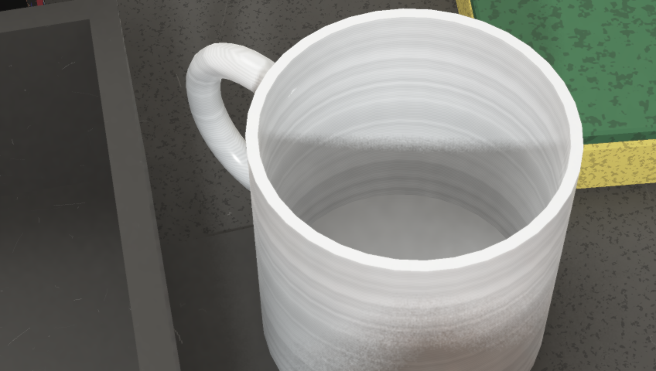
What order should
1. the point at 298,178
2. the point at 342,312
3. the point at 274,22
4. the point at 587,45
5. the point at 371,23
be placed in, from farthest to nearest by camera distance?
the point at 274,22
the point at 587,45
the point at 298,178
the point at 371,23
the point at 342,312

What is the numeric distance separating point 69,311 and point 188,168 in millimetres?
64

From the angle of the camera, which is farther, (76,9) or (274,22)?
(274,22)

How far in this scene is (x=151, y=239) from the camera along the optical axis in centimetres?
34.1

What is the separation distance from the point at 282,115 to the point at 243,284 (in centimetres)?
6.9

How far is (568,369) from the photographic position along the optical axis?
0.403m

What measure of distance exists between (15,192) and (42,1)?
7.8 centimetres

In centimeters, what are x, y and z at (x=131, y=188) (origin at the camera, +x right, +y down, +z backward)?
(-5.0, 0.1, -35.0)

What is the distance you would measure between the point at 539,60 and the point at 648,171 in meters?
0.092

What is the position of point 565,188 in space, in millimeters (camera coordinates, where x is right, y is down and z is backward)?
(57, 1, -336)

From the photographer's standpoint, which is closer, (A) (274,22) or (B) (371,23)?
(B) (371,23)

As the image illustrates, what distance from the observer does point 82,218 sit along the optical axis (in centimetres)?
43.3

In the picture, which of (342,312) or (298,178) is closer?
(342,312)

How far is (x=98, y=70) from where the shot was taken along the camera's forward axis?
374 millimetres

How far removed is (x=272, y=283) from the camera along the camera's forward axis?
0.365 m

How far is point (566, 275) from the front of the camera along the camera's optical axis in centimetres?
42.3

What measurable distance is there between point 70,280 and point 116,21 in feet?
0.276

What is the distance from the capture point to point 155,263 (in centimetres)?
33.7

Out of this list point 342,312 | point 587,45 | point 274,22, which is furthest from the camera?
point 274,22

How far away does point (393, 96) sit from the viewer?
39.6 centimetres

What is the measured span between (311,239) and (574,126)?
74 mm

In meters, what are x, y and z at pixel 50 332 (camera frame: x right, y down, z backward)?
(-0.081, 0.043, -0.409)

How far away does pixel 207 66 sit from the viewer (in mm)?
384
